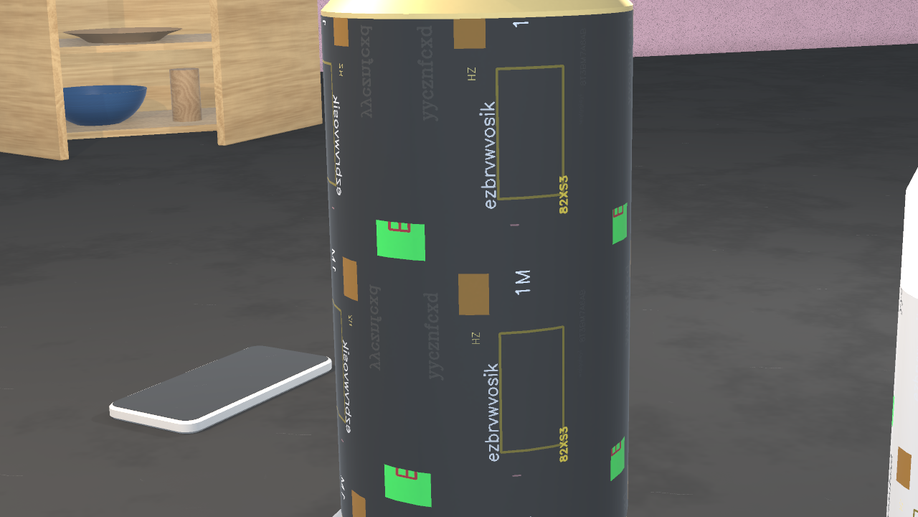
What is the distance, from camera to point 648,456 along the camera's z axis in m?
0.732

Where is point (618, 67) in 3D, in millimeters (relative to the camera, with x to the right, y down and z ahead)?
(32, -38, 264)

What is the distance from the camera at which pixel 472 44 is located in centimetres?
24.7

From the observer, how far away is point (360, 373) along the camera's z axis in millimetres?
275

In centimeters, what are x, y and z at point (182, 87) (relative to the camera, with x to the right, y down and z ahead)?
(-46.8, -29.0, 221.3)

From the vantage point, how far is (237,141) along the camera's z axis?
6.621ft

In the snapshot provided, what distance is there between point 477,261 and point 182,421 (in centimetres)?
55.7

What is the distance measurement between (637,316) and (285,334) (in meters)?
0.272

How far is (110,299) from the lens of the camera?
3.603ft

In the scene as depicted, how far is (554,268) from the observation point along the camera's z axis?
0.260 meters

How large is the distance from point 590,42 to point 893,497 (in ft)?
1.027

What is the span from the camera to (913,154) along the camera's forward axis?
1799 millimetres

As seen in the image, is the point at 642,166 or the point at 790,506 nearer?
the point at 790,506

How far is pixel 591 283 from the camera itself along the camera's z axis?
26.6cm

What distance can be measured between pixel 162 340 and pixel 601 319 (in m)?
0.748

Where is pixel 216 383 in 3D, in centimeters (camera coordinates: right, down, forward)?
(-15.7, 8.1, 84.7)

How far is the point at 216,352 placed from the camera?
0.941m

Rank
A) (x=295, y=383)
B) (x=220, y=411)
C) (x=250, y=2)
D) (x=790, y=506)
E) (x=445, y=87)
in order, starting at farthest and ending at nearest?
(x=250, y=2), (x=295, y=383), (x=220, y=411), (x=790, y=506), (x=445, y=87)

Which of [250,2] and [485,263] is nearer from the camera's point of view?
[485,263]

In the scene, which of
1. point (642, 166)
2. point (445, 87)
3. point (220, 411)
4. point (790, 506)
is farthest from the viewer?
point (642, 166)

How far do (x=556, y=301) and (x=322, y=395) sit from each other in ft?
1.963

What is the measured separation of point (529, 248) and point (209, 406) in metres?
0.579
